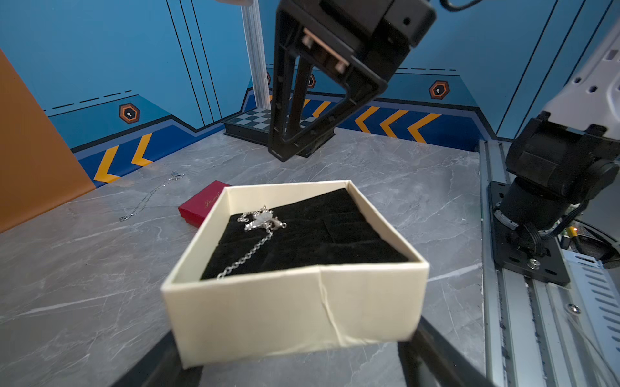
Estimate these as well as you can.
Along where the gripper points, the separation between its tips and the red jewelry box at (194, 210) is 0.233m.
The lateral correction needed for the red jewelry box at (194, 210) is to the left.
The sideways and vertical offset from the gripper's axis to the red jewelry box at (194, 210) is 0.173m left and 0.096m down.
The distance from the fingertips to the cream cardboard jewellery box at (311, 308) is 0.036m.
